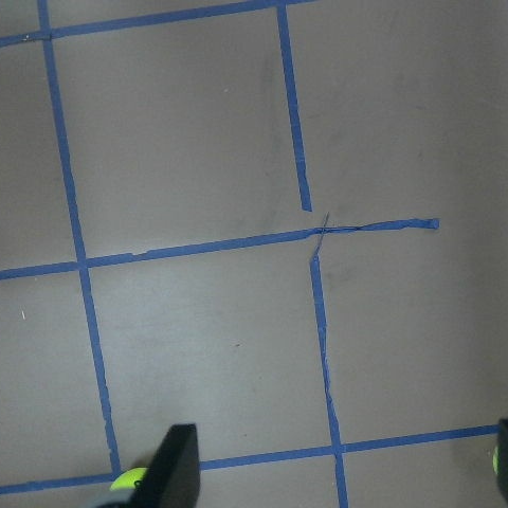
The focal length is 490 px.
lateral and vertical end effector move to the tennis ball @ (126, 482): 20.1cm left and 20.9cm down
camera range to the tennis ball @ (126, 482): 50.2cm
